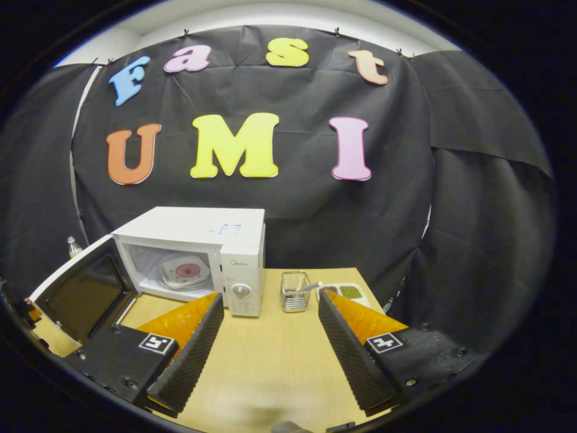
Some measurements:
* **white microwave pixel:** [202, 231]
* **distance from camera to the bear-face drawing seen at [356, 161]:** not found
